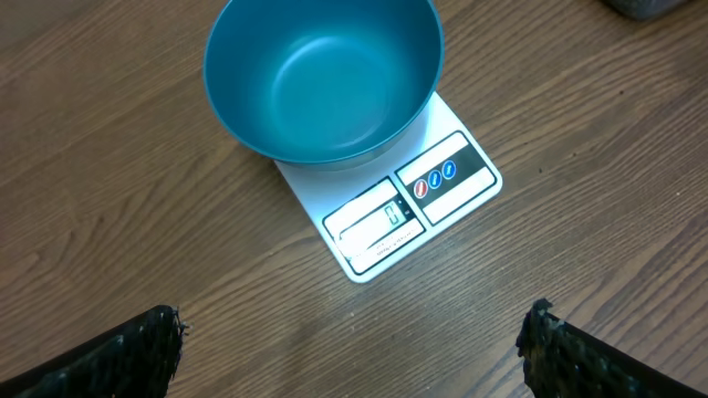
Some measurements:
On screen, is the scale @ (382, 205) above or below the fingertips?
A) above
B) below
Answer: A
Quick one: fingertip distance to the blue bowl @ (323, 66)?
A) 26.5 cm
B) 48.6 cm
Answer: A
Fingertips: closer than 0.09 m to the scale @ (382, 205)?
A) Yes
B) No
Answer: B
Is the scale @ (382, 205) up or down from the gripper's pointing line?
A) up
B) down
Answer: B
